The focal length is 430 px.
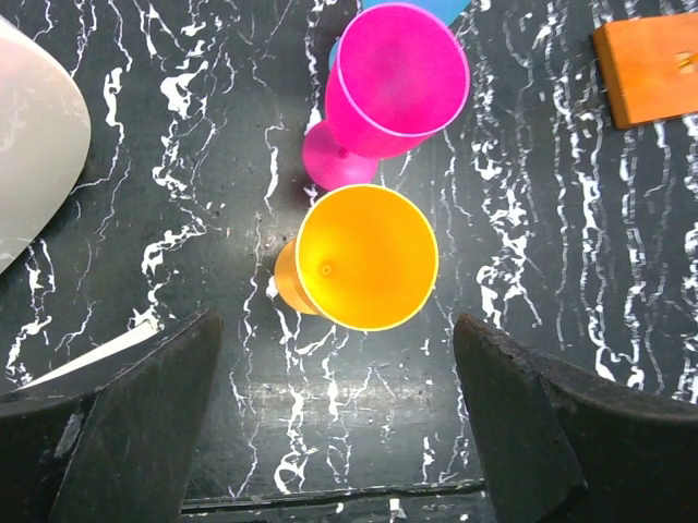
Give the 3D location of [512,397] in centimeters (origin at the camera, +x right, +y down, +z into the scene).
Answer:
(3.9, 3.1, 9.8)

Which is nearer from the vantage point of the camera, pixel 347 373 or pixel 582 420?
pixel 582 420

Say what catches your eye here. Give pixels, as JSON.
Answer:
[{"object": "orange glass", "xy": [365, 256]}]

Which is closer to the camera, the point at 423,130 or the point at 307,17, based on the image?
the point at 423,130

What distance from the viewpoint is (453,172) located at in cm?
44.1

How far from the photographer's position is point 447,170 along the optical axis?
1.443ft

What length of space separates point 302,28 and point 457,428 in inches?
16.59

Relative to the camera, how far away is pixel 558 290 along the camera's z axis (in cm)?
46.2

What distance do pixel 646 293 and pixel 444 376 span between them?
0.272m

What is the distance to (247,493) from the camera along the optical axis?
0.370m

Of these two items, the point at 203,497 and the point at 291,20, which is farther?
the point at 291,20

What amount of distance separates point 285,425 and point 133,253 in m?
0.200

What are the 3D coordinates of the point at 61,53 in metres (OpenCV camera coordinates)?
(-0.238, -0.180, 0.360)

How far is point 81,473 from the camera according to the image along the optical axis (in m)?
0.070

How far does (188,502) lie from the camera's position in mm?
358

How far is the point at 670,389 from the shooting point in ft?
1.604

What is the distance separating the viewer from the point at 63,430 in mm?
66

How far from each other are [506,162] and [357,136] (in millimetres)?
252
